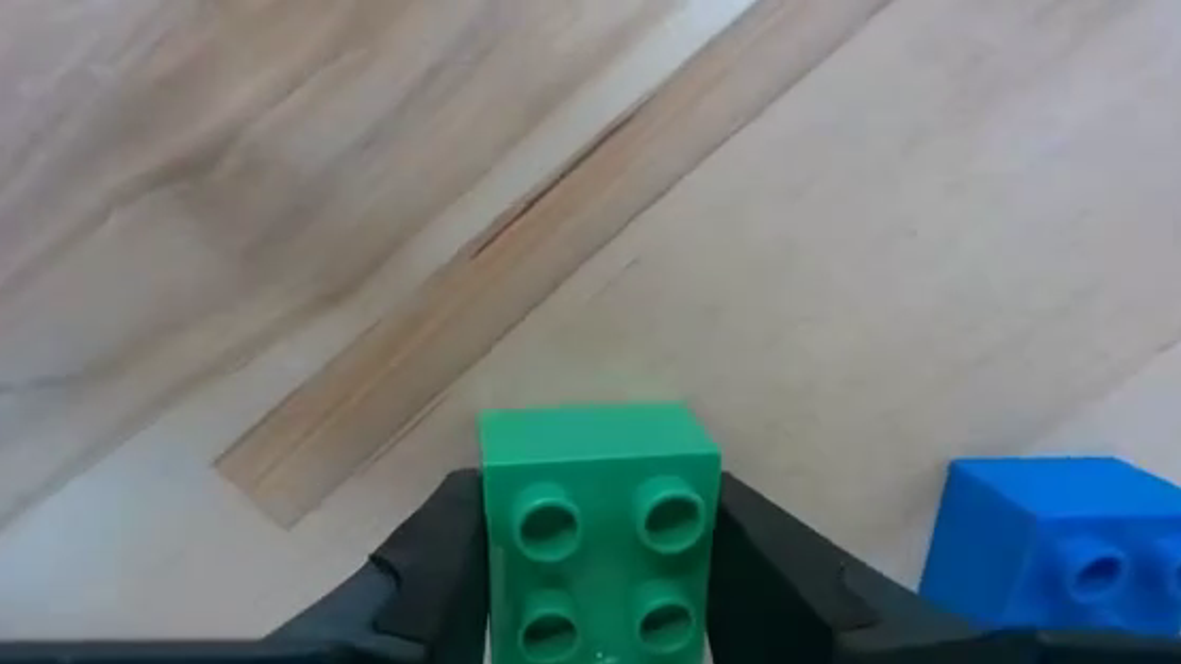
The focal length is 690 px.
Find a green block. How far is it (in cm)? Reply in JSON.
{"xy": [599, 471], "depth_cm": 8.7}
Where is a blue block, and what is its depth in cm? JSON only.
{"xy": [1067, 550], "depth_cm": 9.5}
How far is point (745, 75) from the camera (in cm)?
9.0
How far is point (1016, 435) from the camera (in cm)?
11.3
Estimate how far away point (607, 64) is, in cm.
8.8
